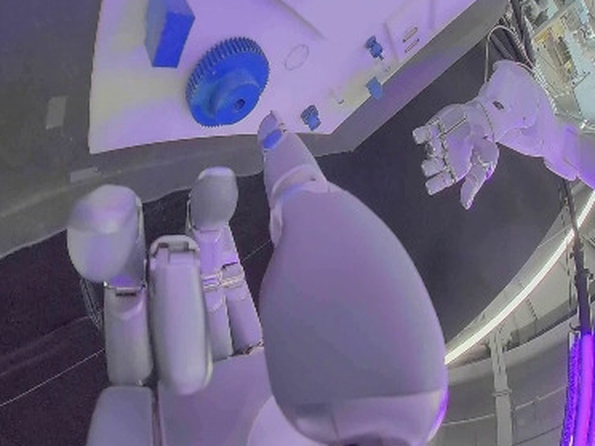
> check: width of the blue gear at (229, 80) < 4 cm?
no
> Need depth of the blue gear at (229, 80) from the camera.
116 mm
